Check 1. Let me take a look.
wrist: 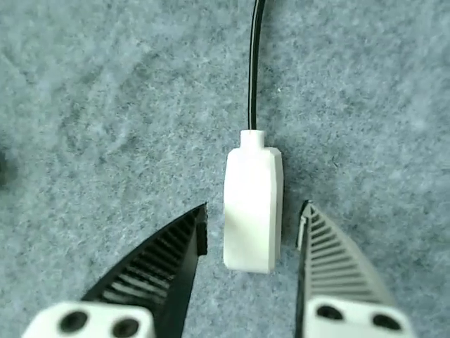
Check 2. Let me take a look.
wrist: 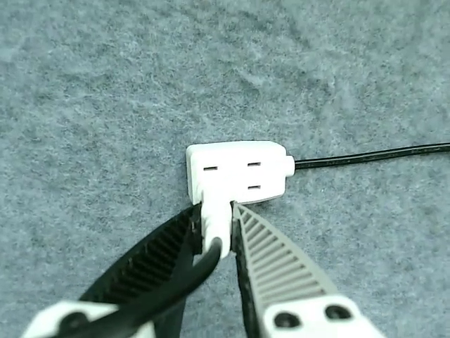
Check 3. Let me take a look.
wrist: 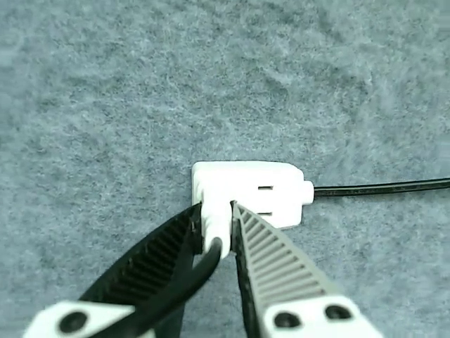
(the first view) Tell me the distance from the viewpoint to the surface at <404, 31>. About 0.127 metres
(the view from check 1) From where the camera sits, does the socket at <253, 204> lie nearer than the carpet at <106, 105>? Yes
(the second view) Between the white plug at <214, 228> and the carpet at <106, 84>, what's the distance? About 0.088 metres
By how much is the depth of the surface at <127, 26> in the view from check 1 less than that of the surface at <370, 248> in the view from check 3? 0.036 metres
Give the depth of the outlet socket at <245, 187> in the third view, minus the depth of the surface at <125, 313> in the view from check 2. 0.068 metres
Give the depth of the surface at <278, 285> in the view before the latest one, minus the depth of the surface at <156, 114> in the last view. -0.054 metres
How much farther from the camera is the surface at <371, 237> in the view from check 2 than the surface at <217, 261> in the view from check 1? 0.040 metres
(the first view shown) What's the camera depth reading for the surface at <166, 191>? About 0.155 metres
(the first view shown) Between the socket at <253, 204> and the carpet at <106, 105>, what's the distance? About 0.083 metres
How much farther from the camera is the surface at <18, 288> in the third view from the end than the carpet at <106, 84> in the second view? 0.027 metres
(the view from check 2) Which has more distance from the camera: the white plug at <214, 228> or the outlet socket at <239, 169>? The outlet socket
